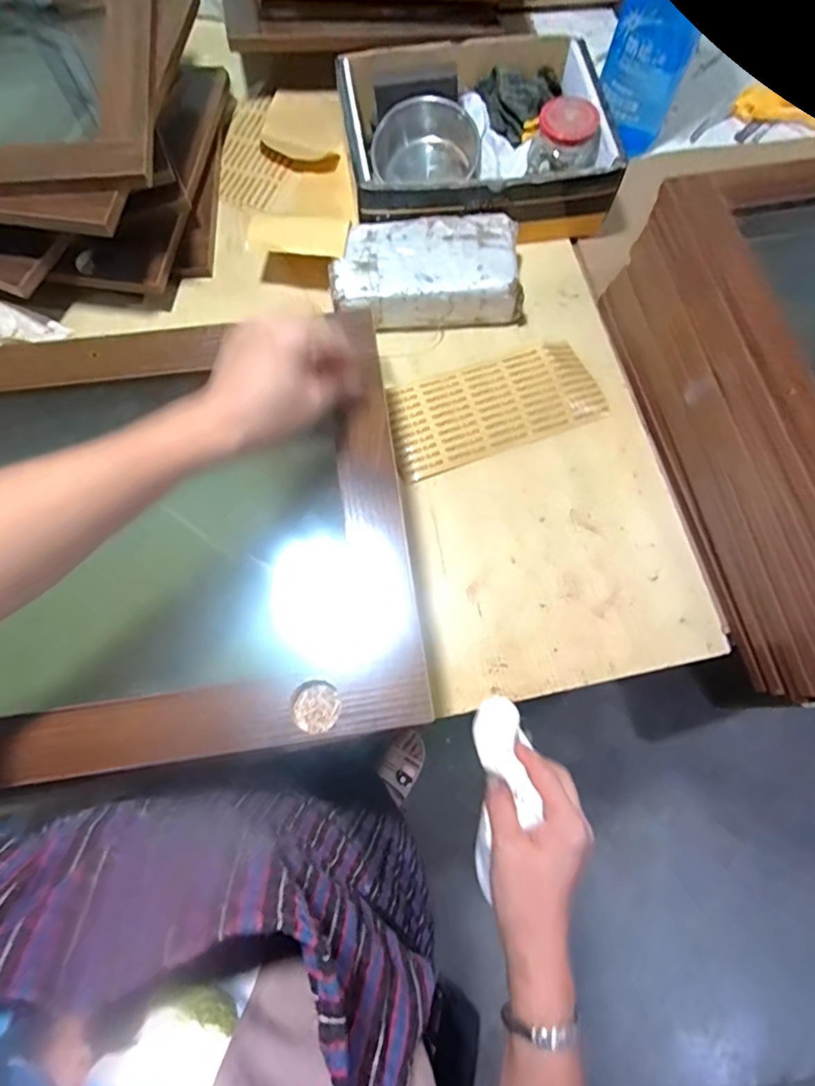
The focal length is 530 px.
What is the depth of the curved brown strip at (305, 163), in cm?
69.2
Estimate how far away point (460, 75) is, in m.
0.589
